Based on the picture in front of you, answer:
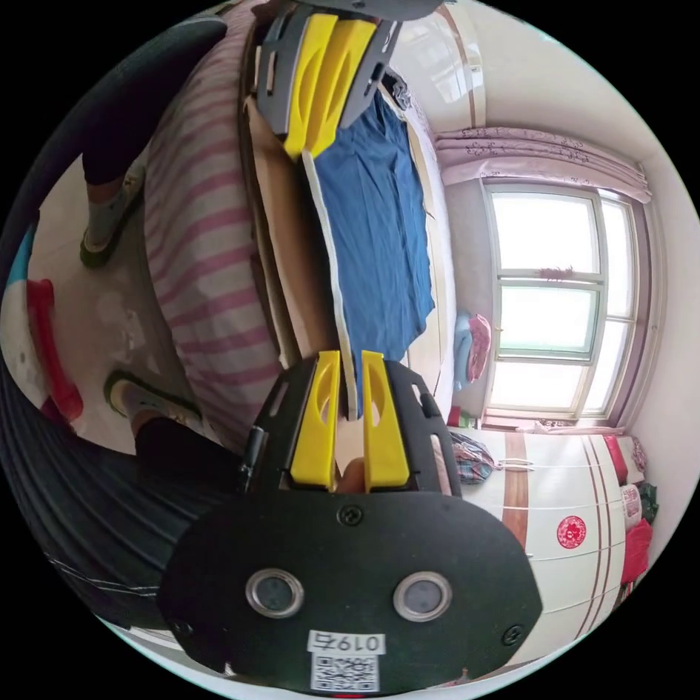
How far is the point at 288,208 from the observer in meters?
0.197

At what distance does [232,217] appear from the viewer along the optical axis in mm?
171

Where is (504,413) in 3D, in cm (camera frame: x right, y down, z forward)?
(259.2, 104.6, 281.4)

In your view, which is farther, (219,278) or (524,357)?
(524,357)

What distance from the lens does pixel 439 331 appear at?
1002 mm

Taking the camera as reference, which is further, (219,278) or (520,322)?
(520,322)

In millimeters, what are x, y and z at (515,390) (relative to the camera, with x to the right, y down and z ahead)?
(2731, 648, 2743)

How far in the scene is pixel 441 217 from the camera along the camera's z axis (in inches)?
62.28

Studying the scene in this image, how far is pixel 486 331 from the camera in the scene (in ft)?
6.884

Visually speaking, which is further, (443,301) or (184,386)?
(443,301)

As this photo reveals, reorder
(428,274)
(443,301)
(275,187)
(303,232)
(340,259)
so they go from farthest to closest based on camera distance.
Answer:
(443,301), (428,274), (340,259), (303,232), (275,187)

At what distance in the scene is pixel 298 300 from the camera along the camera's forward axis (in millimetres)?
223

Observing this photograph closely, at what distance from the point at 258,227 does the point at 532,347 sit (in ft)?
12.044

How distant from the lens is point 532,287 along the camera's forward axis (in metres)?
2.220

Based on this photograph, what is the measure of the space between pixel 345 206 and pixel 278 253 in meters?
0.171

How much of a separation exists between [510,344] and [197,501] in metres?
3.601

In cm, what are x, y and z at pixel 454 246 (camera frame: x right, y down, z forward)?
(138.6, -138.6, 237.2)

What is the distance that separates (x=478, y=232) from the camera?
216.4 centimetres

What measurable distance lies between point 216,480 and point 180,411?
2.068 feet

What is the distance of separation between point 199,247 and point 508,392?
3919 millimetres

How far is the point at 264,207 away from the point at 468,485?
8.971 ft

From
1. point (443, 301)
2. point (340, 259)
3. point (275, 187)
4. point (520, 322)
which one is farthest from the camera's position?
point (520, 322)

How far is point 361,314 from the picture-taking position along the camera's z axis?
321 millimetres
